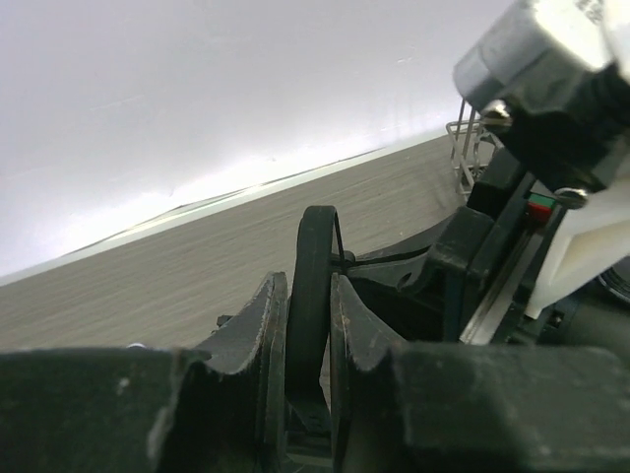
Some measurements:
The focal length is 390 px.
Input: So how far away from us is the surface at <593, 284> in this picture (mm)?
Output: 114mm
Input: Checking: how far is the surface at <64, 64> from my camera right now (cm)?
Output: 39.6cm
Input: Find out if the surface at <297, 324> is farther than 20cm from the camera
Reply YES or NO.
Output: NO
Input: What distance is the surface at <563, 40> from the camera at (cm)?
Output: 6.5cm
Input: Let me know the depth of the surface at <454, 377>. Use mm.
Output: 33mm
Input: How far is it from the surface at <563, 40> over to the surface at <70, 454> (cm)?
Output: 8.6cm
